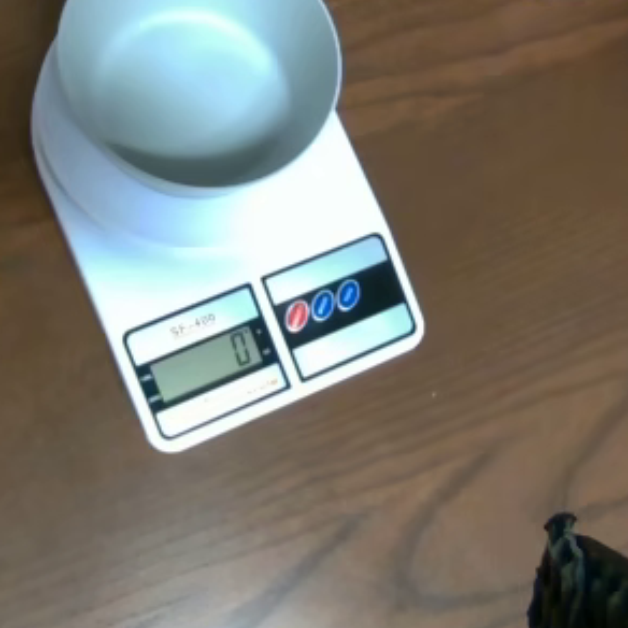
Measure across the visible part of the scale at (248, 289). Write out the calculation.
Real span ≈ 15.1 cm
Opposite edges: (79, 266), (354, 154)
Span in pixels = √((354 - 79)² + (266 - 154)²) = 297 px
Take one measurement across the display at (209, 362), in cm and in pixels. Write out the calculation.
Real span ≈ 5.1 cm
Opposite edges: (158, 384), (255, 343)
Span in pixels = √((255 - 158)² + (384 - 343)²) = 105 px
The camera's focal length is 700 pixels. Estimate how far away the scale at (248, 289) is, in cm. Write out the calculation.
Distance from the camera = focal length · real span / span in pixels = 700 · 15.1 / 297 = 35.6 cm
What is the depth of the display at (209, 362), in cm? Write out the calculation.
Distance from the camera = focal length · real span / span in pixels = 700 · 5.1 / 105 = 34.0 cm
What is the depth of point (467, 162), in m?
0.395
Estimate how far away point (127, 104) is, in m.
0.330
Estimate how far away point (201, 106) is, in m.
0.334
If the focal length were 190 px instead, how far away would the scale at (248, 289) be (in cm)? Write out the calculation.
Distance from the camera = focal length · real span / span in pixels = 190 · 15.1 / 297 = 9.7 cm
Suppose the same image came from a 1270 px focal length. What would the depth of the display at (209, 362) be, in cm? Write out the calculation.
Distance from the camera = focal length · real span / span in pixels = 1270 · 5.1 / 105 = 61.7 cm
